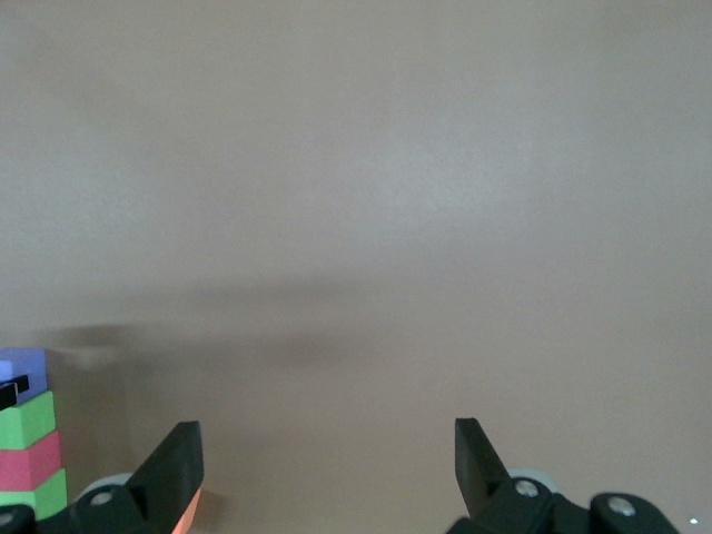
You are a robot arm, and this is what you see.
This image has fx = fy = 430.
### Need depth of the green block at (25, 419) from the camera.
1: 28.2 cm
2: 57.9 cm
2

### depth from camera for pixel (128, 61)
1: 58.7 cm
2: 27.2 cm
1

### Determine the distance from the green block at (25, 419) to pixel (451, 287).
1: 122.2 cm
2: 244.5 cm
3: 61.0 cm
3

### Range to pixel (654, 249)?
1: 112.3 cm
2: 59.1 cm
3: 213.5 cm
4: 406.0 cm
2

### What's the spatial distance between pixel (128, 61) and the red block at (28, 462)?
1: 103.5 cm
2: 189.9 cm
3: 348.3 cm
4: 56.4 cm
4

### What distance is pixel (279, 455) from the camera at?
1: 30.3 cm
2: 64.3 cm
2

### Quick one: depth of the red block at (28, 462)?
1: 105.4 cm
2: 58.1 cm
2

